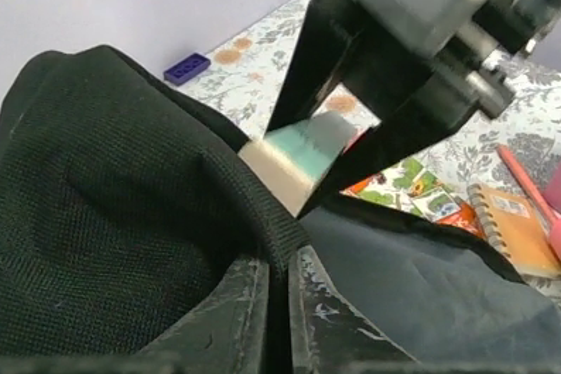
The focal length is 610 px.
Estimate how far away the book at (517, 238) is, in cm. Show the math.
Actual size ~ 10.7 cm
Endpoints: (492, 188), (537, 277)
Size in the image = sqrt((537 - 492)**2 + (277 - 188)**2) = 100 px
Distance from the camera = focal length * actual size / size in the image = 610 * 10.7 / 100 = 65.3 cm
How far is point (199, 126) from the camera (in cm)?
15.0
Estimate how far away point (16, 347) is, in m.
0.132
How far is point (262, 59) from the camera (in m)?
0.899
